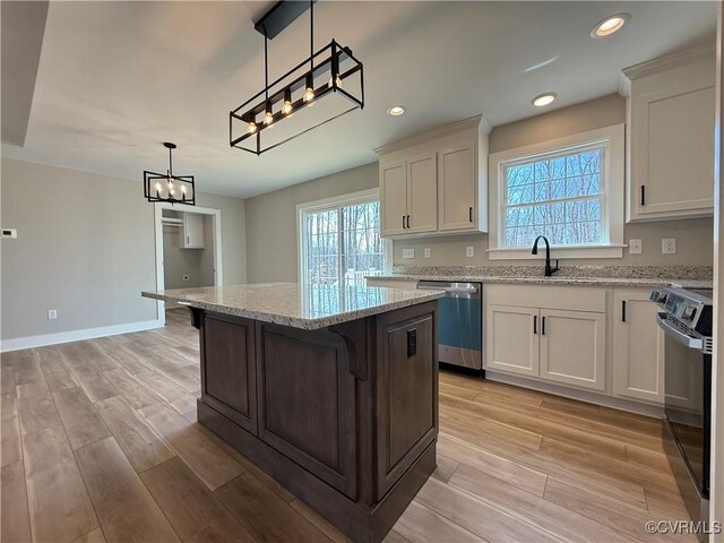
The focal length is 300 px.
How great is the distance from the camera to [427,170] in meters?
3.20

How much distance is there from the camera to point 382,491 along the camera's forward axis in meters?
1.19

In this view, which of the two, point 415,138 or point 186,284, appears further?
point 186,284

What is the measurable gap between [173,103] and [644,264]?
162 inches

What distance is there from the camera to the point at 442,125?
3.00 meters

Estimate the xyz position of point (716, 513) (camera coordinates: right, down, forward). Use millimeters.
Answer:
(967, 659, 808)

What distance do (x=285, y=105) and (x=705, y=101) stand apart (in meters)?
2.67

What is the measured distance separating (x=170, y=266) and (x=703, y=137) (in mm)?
8716

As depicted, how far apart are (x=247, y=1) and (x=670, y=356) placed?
2901mm

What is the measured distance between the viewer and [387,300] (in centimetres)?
121

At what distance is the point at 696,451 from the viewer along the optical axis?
4.04 ft

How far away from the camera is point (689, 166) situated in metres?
1.99

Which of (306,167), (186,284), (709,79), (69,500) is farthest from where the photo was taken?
(186,284)

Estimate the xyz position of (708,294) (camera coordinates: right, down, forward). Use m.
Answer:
(1.65, 0.11, 1.41)

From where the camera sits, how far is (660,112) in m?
2.06

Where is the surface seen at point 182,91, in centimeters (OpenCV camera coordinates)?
(-143, -144, 236)

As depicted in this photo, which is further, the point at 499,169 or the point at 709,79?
the point at 499,169

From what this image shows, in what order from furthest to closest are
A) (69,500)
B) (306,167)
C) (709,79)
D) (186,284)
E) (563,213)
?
(186,284) > (306,167) > (563,213) > (709,79) > (69,500)

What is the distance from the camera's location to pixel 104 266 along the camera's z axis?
446 cm

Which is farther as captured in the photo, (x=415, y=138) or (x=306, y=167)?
(x=306, y=167)

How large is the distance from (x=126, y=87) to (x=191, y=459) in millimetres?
2703

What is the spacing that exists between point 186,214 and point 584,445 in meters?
7.85

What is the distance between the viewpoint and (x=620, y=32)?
1.79 metres
